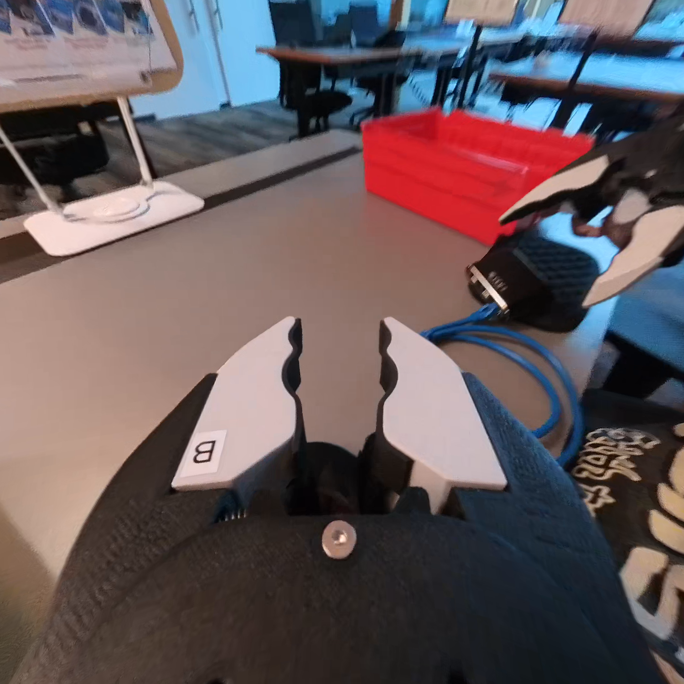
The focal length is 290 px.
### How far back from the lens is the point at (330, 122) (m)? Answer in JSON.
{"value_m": 3.67}

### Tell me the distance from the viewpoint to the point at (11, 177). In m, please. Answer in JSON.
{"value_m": 1.30}

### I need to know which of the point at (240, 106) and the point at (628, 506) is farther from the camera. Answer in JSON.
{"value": "point at (240, 106)"}

